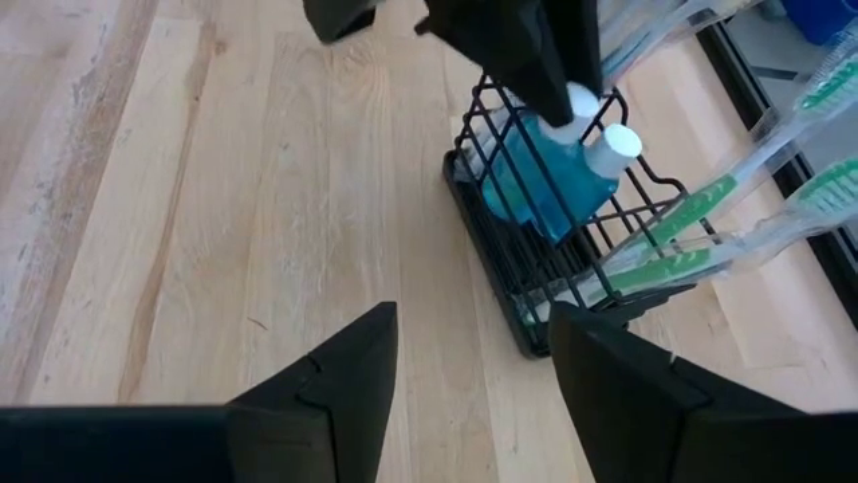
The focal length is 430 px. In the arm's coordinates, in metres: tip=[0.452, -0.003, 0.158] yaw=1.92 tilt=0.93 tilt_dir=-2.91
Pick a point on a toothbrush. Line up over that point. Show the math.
Toothbrush: at (821, 205)
Where the gripper would land: (407, 424)
Gap right in the image ≈ 0.111 m
Gap up in the image ≈ 0.039 m
Image right, in the arm's axes = (cos(yaw), sin(yaw)) = (cos(1.92), sin(1.92)) = (-0.342, 0.940)
Image up, in the arm's axes = (-sin(yaw), cos(yaw)) = (-0.940, -0.342)
Move = gap right × image right + gap up × image up = 0.111 × (-0.342, 0.940) + 0.039 × (-0.940, -0.342) = (-0.075, 0.091) m
Goal = tip + move = (0.452, -0.003) + (-0.075, 0.091) = (0.377, 0.088) m
Distance to move = √((-0.075)² + 0.091²) = 0.118 m
Lined up before the move (within 0.02 m)? 0.118 ≥ 0.02, so no
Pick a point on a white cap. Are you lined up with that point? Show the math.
White cap: at (614, 149)
Where the gripper would land: (407, 424)
Gap right in the image ≈ 0.093 m
Gap up in the image ≈ 0.117 m
Image right, in the arm's axes = (cos(yaw), sin(yaw)) = (cos(1.92), sin(1.92)) = (-0.342, 0.940)
Image up, in the arm's axes = (-sin(yaw), cos(yaw)) = (-0.940, -0.342)
Move = gap right × image right + gap up × image up = 0.093 × (-0.342, 0.940) + 0.117 × (-0.940, -0.342) = (-0.142, 0.047) m
Goal = tip + move = (0.452, -0.003) + (-0.142, 0.047) = (0.310, 0.044) m
Distance to move = √((-0.142)² + 0.047²) = 0.150 m
Lined up (within 0.02 m)? 0.150 ≥ 0.02, so no
